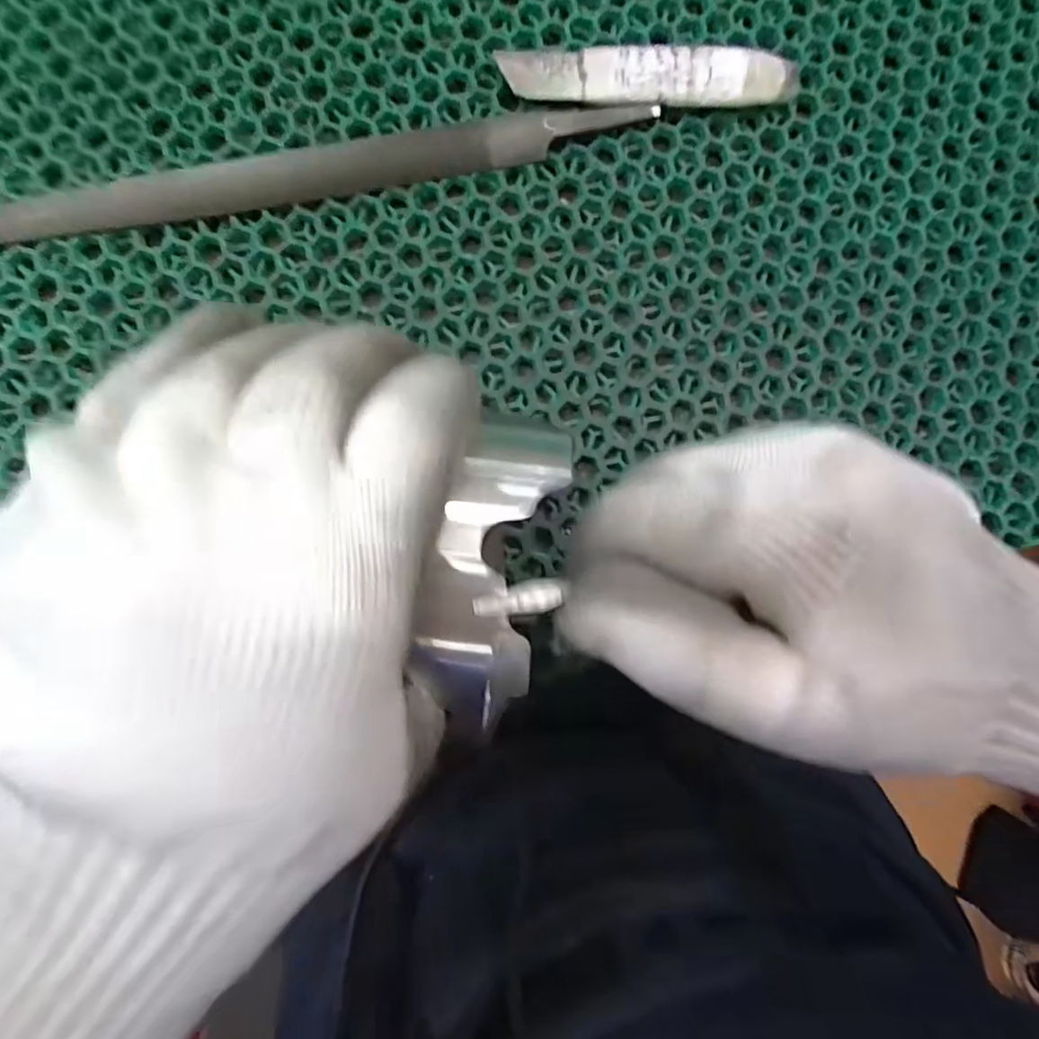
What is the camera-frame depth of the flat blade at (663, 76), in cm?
23.1
